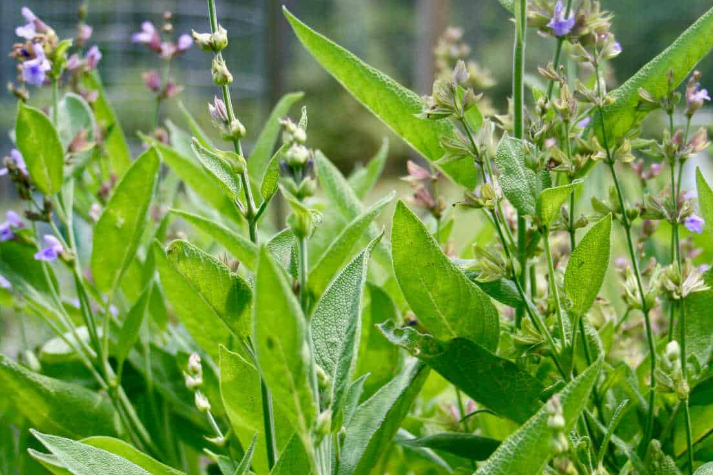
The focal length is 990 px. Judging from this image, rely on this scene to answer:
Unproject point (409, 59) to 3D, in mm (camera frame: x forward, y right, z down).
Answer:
(7817, 411, -1388)

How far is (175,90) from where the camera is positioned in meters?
0.69

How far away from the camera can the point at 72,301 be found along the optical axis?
57 cm

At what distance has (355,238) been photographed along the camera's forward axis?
35 cm

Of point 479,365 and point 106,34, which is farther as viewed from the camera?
point 106,34

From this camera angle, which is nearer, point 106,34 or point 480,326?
point 480,326

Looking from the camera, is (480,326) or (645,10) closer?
(480,326)

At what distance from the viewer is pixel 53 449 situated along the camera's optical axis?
0.31 metres

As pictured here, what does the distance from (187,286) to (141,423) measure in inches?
4.0

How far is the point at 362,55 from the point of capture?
24.1 ft

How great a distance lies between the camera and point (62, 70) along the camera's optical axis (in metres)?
0.50

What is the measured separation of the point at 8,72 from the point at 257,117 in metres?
2.11

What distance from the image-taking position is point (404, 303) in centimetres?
49

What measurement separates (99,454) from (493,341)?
148 millimetres

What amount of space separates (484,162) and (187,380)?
0.13m

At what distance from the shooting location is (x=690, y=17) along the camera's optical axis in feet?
18.9

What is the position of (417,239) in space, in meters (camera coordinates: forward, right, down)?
(0.34, 0.02, 0.00)

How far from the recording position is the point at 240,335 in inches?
13.8

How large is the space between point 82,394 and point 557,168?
0.76 feet

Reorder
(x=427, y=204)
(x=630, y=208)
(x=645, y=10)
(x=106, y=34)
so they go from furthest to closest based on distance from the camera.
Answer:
1. (x=645, y=10)
2. (x=106, y=34)
3. (x=427, y=204)
4. (x=630, y=208)

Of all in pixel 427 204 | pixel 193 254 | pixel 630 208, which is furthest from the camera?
pixel 427 204

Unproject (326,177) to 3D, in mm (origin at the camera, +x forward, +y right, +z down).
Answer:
(505, -15, -30)
